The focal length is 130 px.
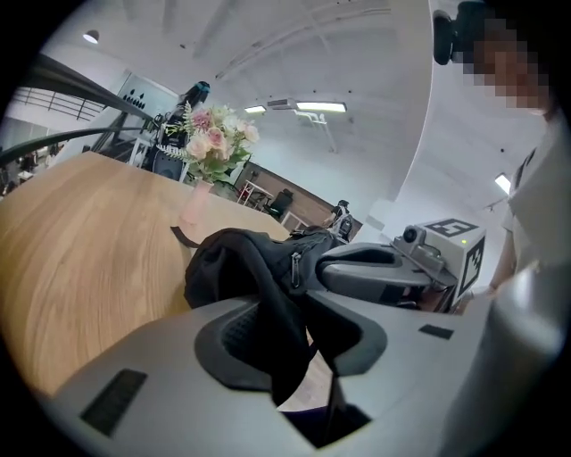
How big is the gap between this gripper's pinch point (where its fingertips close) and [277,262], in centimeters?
2.7

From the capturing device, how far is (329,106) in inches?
77.64

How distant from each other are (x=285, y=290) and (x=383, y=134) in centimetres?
373.9

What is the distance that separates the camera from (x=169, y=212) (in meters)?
0.318

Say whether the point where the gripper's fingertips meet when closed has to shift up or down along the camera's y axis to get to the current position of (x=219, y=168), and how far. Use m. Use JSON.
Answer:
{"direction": "up", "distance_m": 0.188}

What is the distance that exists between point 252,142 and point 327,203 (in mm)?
3279

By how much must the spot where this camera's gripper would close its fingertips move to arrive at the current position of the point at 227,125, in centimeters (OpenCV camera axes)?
(-12.2, -25.3, 10.6)

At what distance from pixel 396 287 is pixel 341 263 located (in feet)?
0.166

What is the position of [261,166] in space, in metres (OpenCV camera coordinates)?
(-0.872, -2.193, 4.585)

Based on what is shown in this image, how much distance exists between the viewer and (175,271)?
0.637ft

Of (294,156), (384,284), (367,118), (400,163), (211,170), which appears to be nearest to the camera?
(384,284)

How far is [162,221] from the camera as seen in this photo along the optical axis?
0.270 m

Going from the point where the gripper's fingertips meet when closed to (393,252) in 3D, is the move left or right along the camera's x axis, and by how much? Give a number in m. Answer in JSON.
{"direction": "right", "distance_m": 0.115}

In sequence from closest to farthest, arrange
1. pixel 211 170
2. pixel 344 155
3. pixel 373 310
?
pixel 373 310
pixel 211 170
pixel 344 155

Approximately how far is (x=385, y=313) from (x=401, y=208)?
3.280m

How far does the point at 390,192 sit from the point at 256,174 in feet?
13.725

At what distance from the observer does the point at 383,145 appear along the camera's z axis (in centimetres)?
251.1

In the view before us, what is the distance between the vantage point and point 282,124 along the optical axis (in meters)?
4.147

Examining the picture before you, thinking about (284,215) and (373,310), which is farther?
(284,215)

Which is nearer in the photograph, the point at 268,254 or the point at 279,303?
the point at 279,303

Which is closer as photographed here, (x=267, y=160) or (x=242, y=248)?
(x=242, y=248)

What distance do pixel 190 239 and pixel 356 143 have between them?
13.071ft

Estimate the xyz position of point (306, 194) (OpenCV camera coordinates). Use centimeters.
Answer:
(56.5, -91.8, 365.5)

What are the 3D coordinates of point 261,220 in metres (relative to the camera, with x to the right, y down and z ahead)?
(-0.150, -0.039, 0.825)

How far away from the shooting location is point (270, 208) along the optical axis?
12.140 feet

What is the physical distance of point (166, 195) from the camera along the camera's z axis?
379mm

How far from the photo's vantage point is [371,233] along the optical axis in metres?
2.599
